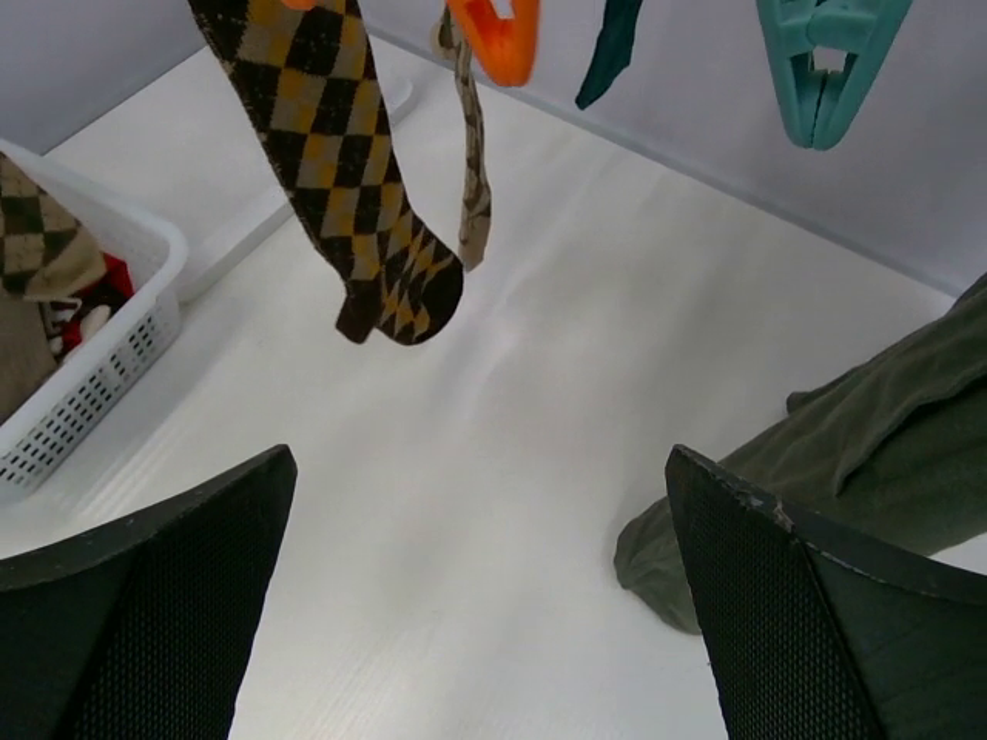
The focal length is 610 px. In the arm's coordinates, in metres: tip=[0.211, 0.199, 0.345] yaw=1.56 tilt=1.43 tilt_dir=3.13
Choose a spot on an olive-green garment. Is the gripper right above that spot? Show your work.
Olive-green garment: pixel (864, 447)
Going straight down, the gripper lands at: (461, 650)
Gap right in the image ≈ 0.137 m
Gap up in the image ≈ 0.028 m
Image right, in the arm's axes = (cos(yaw), sin(yaw)) = (cos(1.56), sin(1.56)) = (0.011, 1.000)
Image up, in the arm's axes = (-sin(yaw), cos(yaw)) = (-1.000, 0.011)
Move = gap right × image right + gap up × image up = 0.137 × (0.011, 1.000) + 0.028 × (-1.000, 0.011) = (-0.026, 0.137) m
Target = tip + move = (0.211, 0.199) + (-0.026, 0.137) = (0.185, 0.336) m
Length of the move = √((-0.026)² + 0.137²) = 0.139 m
Lined up (within 0.02 m)? 0.139 ≥ 0.02, so no
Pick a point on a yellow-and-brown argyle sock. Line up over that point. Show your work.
Yellow-and-brown argyle sock: pixel (363, 185)
Going straight down, the gripper lands at: (461, 650)
Gap right in the image ≈ -0.057 m
Gap up in the image ≈ 0.175 m
Image right, in the arm's axes = (cos(yaw), sin(yaw)) = (cos(1.56), sin(1.56)) = (0.011, 1.000)
Image up, in the arm's axes = (-sin(yaw), cos(yaw)) = (-1.000, 0.011)
Move = gap right × image right + gap up × image up = -0.057 × (0.011, 1.000) + 0.175 × (-1.000, 0.011) = (-0.176, -0.055) m
Target = tip + move = (0.211, 0.199) + (-0.176, -0.055) = (0.035, 0.144) m
Length of the move = √((-0.176)² + (-0.055)²) = 0.184 m
Already lined up (within 0.02 m)? 0.184 ≥ 0.02, so no
